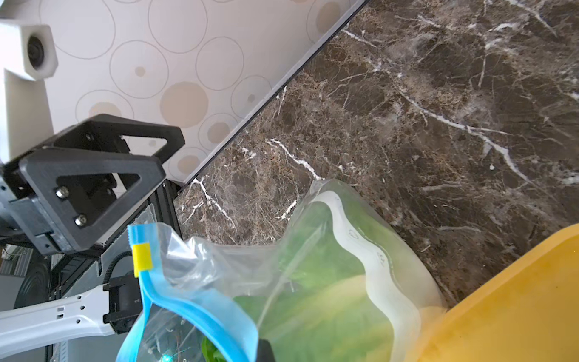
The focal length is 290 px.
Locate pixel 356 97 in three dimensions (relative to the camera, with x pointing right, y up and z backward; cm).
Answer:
(10.8, 13.1, -51.3)

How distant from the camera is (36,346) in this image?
0.356 metres

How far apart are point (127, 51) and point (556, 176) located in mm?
624

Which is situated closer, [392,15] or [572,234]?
[572,234]

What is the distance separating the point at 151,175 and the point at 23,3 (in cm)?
42.3

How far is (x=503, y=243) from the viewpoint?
1.148ft

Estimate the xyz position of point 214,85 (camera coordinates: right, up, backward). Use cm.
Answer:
(-16.6, 19.1, -60.6)

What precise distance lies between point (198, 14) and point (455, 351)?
0.590m

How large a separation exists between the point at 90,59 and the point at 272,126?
1.135 ft

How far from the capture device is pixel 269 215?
1.677 ft

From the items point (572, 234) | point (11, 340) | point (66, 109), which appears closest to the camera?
point (572, 234)

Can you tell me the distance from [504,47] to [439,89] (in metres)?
0.083

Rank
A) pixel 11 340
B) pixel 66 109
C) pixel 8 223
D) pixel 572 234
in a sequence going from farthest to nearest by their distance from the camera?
pixel 66 109 > pixel 11 340 > pixel 572 234 > pixel 8 223

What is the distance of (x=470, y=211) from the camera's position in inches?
14.80

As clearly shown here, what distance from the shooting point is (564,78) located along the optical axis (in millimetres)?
384

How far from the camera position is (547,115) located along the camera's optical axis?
1.239 ft

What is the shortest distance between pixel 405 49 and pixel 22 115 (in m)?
0.514

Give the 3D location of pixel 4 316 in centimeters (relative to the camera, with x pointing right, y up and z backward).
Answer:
(-40.7, -18.0, -34.5)

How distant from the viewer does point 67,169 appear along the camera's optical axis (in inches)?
6.28

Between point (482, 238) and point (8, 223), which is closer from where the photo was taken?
point (8, 223)

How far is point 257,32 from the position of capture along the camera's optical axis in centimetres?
58.3

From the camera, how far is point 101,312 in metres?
0.386

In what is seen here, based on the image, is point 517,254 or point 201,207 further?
point 201,207
